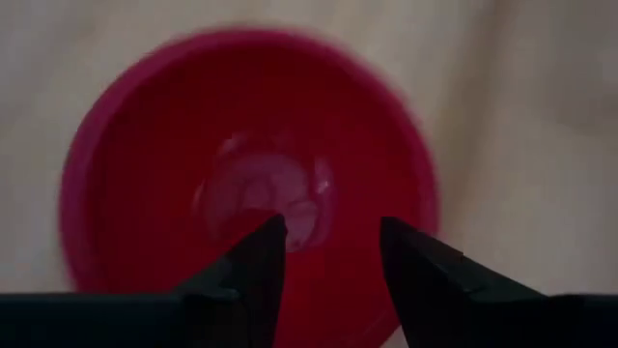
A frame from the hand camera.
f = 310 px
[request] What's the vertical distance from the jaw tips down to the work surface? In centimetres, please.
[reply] 3.7 centimeters
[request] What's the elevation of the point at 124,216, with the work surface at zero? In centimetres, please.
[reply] 2.7 centimeters
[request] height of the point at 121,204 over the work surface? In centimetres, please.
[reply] 2.8 centimeters
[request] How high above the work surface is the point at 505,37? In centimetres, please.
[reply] 0.0 centimeters
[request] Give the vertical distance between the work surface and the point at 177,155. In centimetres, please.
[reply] 1.8 centimeters
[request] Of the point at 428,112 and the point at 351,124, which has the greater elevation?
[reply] The point at 351,124
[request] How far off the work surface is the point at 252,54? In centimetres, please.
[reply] 3.5 centimeters
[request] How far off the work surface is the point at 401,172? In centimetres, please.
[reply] 3.7 centimeters
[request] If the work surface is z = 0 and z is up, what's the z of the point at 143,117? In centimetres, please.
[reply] 3.1 centimeters
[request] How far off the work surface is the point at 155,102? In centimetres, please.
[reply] 3.1 centimeters
